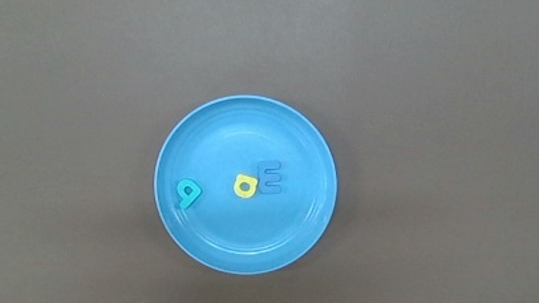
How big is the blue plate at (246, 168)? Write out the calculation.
True size ≈ 19.7 cm
Edge pixels: (154, 184), (336, 184)
Size in pixels = 336 - 154 = 182 px
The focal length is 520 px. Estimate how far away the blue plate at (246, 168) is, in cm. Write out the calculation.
Distance = focal length × true size / size in pixels = 520 × 19.7 / 182 = 56.3 cm
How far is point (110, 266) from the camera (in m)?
0.605
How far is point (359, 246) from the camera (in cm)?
59.5
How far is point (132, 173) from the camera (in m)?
0.580
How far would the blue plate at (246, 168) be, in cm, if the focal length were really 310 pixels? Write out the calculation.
Distance = focal length × true size / size in pixels = 310 × 19.7 / 182 = 33.6 cm
